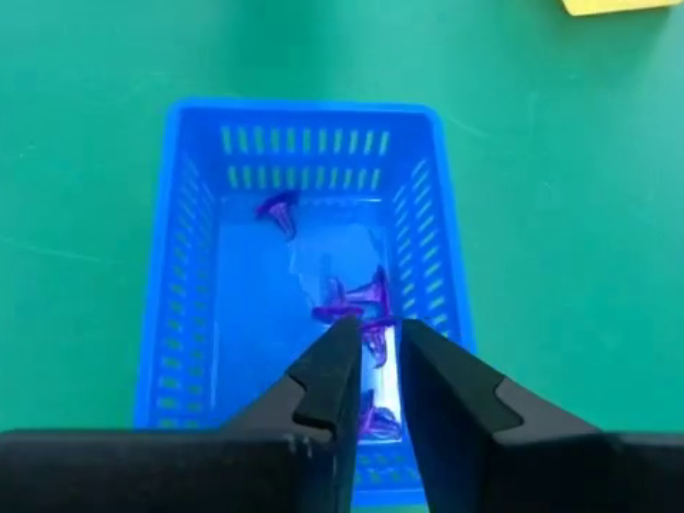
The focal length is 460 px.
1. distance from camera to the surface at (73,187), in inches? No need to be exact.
around 9 in
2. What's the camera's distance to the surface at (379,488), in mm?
around 145 mm
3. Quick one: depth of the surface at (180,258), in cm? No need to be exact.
around 18 cm
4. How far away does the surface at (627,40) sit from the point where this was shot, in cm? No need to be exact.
around 31 cm
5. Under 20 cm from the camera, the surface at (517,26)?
no
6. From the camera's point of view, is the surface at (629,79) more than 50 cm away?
no
